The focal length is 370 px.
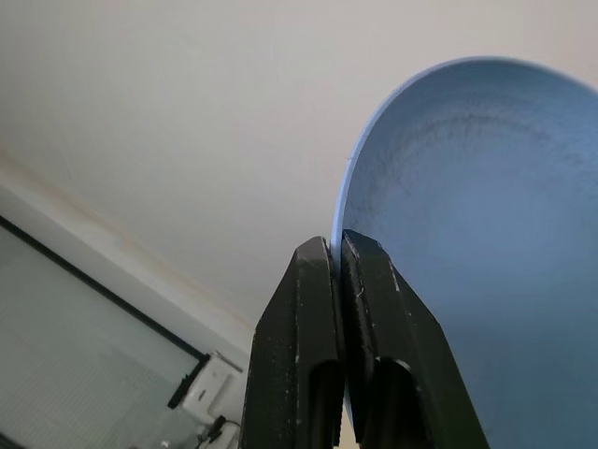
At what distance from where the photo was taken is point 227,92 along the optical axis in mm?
802

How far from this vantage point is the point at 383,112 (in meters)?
0.11

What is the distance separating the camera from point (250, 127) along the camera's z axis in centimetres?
82.5

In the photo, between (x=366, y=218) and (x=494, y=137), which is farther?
(x=494, y=137)

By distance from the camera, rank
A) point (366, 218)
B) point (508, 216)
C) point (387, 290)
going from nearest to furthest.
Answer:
point (387, 290) < point (366, 218) < point (508, 216)

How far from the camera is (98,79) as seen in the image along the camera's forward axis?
0.90 meters

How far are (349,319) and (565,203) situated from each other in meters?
0.14

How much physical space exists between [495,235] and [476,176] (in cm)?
2.5

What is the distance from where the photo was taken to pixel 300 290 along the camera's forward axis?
2.80 inches

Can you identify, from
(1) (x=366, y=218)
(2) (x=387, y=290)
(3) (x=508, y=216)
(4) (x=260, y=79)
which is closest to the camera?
(2) (x=387, y=290)

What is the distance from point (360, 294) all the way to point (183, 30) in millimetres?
852

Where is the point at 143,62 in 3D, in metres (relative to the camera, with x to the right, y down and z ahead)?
(-0.341, -0.367, 0.829)

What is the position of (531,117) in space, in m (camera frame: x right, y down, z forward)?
(0.105, -0.047, 0.162)

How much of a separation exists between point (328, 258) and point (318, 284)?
11mm

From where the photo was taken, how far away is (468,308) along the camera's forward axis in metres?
0.13

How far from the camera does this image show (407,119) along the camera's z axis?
0.13 meters

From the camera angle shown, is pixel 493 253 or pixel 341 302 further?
pixel 493 253

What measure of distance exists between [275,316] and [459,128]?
0.392ft

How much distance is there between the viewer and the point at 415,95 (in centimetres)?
12.4

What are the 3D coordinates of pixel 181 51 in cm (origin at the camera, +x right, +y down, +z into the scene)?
(-24.3, -37.2, 79.1)

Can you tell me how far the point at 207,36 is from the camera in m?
0.76
